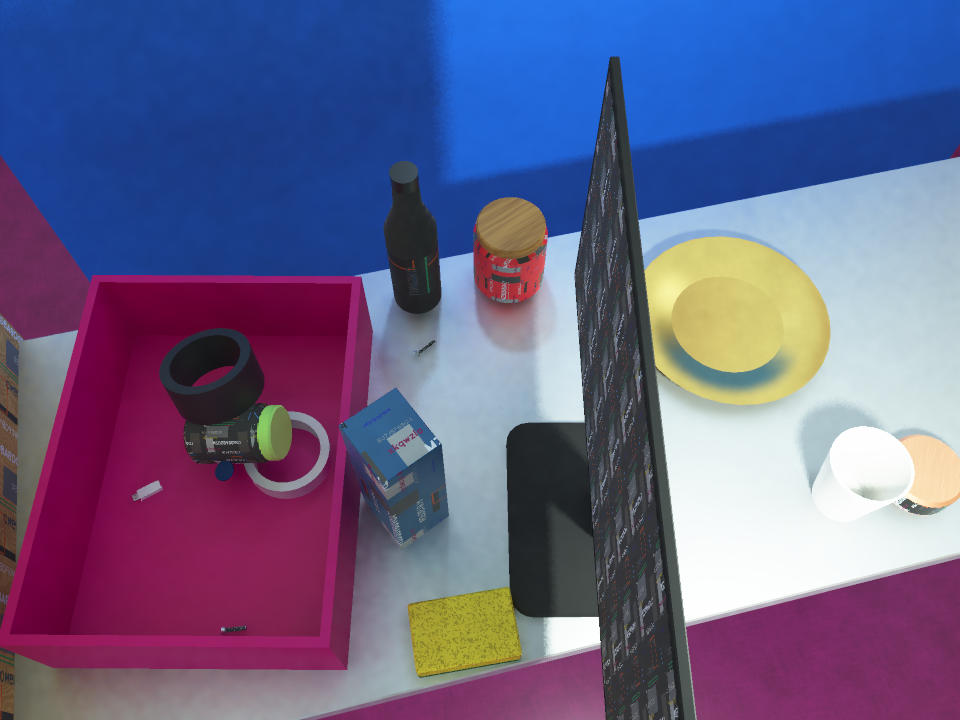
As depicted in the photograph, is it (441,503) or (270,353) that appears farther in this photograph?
(270,353)

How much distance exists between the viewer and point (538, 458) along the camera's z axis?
39.21 inches

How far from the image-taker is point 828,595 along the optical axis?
5.667 ft

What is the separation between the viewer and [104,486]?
0.99 m

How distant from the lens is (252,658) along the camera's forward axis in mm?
842

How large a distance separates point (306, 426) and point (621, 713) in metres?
0.48

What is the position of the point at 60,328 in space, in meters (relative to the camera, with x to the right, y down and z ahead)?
(-0.961, -0.072, 2.021)

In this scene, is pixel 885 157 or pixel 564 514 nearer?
pixel 564 514

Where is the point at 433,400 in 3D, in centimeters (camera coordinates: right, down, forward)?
(-5.5, 4.8, 104.2)

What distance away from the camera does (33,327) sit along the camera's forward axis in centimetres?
202.2

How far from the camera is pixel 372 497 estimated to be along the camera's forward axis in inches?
35.54

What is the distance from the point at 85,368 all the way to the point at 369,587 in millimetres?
385

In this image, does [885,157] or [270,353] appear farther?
[885,157]

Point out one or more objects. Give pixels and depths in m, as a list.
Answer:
- box (397, 467): 0.786 m

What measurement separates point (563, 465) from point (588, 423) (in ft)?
0.36

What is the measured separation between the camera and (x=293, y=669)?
89.6cm

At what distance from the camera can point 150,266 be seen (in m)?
1.48

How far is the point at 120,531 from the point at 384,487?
0.36m
